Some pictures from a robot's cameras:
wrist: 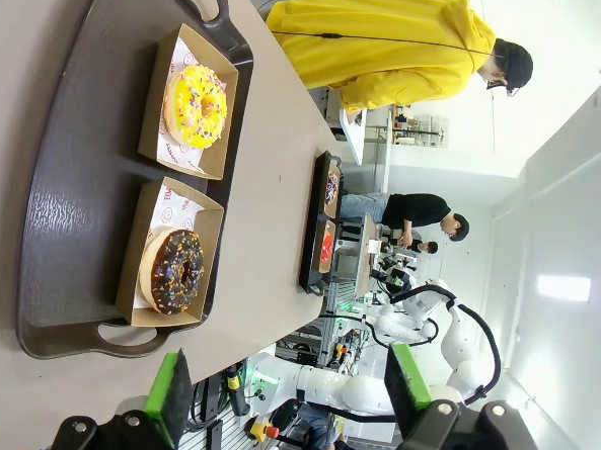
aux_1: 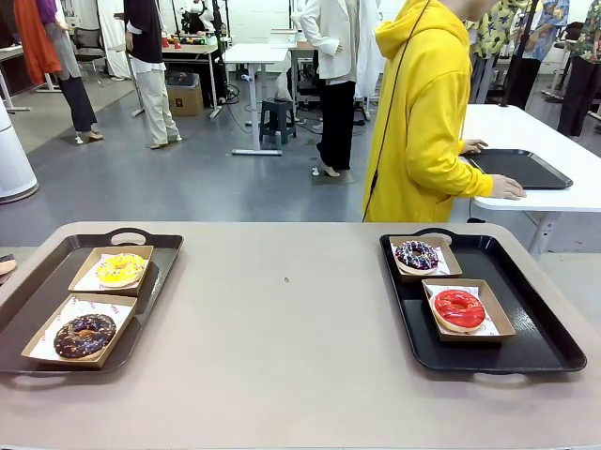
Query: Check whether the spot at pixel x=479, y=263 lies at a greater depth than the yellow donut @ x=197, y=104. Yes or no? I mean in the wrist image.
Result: yes
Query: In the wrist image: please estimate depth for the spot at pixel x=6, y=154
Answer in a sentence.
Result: The camera sees the spot at pixel x=6, y=154 at a depth of 0.197 metres.
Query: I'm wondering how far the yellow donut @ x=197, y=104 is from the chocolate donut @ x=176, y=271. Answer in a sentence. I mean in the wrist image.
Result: The straight-line distance between the chocolate donut @ x=176, y=271 and the yellow donut @ x=197, y=104 is 0.172 metres.
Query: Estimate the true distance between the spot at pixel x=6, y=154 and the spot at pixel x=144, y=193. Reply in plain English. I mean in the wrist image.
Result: Straight-line distance, the spot at pixel x=6, y=154 to the spot at pixel x=144, y=193: 0.153 metres.
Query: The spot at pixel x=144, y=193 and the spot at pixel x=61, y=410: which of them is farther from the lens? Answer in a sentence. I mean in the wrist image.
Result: Measured from the camera, the farther of the spot at pixel x=144, y=193 and the spot at pixel x=61, y=410 is the spot at pixel x=144, y=193.
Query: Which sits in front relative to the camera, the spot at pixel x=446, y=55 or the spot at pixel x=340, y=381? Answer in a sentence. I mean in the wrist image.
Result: Comparing the spot at pixel x=446, y=55 with the spot at pixel x=340, y=381, the nearer to the camera is the spot at pixel x=446, y=55.
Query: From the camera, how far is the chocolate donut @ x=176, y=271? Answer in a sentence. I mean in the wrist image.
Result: The chocolate donut @ x=176, y=271 sits 0.355 metres from the camera.
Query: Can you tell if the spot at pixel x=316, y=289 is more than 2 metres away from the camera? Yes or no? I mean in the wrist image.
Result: no
